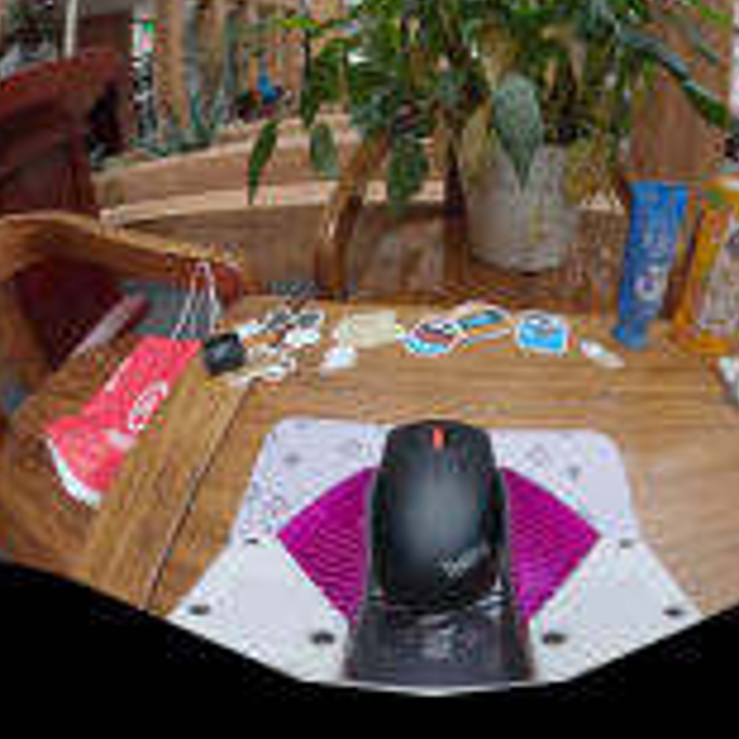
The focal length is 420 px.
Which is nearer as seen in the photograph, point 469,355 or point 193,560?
point 193,560

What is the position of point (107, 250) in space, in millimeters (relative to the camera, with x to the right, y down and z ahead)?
(-492, -194, 627)

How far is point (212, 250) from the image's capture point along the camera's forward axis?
60.6cm

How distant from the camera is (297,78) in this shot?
18.186 ft

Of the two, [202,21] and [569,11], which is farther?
[202,21]

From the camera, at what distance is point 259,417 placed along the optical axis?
1.076 ft

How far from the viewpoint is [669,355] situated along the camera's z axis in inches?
12.98

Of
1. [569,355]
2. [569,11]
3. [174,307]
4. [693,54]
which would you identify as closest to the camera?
[569,355]

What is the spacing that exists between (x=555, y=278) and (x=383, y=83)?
1.856 feet

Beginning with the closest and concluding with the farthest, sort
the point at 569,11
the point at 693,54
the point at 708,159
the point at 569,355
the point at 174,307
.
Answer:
the point at 569,355 → the point at 569,11 → the point at 693,54 → the point at 708,159 → the point at 174,307

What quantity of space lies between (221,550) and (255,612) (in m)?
0.186

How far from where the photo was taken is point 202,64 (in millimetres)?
4408

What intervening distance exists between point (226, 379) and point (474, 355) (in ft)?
0.735

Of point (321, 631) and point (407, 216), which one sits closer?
point (321, 631)

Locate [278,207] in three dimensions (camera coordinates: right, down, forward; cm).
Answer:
(-34.8, -57.8, 142.5)

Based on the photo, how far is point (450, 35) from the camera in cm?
52.2

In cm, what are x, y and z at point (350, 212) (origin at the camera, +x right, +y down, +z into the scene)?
(-4.2, -29.6, 75.6)

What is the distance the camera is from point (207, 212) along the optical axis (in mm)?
1503

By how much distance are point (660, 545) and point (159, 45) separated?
6.099 metres

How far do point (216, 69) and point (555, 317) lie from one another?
252.82 inches

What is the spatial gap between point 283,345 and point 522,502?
0.306 metres

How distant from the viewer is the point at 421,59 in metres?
0.561

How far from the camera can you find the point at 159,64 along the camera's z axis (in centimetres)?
372.2
